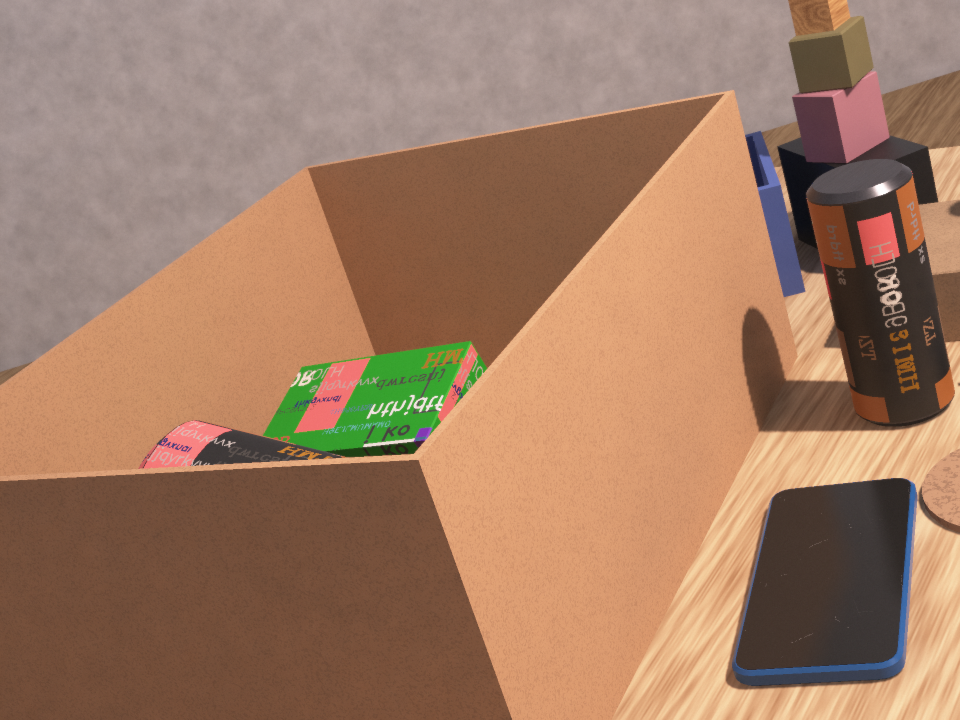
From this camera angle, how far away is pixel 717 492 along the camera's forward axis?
74.3 cm

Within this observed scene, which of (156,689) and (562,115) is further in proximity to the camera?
(562,115)

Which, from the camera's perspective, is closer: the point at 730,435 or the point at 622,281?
the point at 622,281

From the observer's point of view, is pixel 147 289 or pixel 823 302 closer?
pixel 147 289

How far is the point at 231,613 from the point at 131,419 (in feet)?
0.804

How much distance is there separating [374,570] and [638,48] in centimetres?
317.4

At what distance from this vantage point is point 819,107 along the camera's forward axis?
93.8 cm

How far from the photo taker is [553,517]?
583 mm

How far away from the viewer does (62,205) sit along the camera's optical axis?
3.618 metres

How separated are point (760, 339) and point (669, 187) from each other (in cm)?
14.1

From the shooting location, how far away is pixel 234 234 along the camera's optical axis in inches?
34.89

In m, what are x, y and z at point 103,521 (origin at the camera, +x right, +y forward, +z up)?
(-0.153, 0.587, -0.066)

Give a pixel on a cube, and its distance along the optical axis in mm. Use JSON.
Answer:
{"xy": [832, 57], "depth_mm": 923}

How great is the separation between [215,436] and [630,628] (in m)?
0.207

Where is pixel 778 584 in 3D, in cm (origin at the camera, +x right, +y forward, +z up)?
(13.5, 65.3, -10.1)

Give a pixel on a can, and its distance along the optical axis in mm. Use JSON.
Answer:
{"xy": [881, 291], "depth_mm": 729}

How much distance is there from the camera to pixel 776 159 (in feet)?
11.250

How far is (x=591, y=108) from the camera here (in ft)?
11.848

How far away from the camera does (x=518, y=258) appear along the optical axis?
0.922 metres
